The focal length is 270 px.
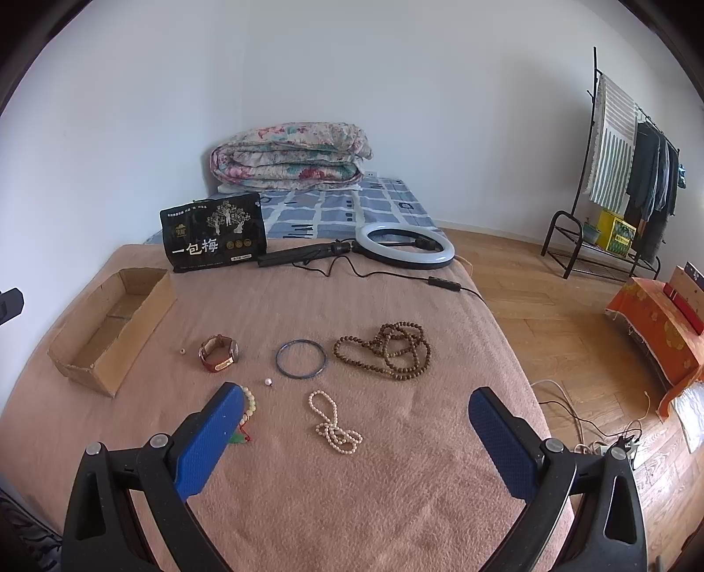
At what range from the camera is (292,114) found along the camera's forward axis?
130.5cm

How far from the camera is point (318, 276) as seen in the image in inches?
21.11

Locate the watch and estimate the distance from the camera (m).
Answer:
[219, 352], 0.357 m

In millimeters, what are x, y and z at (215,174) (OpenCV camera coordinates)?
(-644, -609, 1035)

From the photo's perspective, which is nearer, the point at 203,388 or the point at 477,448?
the point at 477,448

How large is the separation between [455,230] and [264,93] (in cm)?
156.0

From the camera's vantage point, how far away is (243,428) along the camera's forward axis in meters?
0.27

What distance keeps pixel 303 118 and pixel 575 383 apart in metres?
1.90

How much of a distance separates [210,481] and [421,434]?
0.24m

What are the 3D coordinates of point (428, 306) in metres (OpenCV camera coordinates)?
(0.132, 0.002, 0.472)

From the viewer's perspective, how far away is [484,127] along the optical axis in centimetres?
131.1

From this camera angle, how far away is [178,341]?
0.36 m

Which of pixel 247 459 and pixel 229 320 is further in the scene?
pixel 229 320

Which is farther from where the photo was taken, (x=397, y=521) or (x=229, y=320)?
(x=229, y=320)

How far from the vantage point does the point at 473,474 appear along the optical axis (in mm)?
234

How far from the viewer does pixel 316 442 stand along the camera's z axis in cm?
26.8

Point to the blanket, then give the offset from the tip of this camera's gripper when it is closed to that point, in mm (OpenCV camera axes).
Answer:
(352,506), offset (-3, 159, 82)

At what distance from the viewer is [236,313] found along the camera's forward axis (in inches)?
16.87

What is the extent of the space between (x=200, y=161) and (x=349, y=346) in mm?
1182
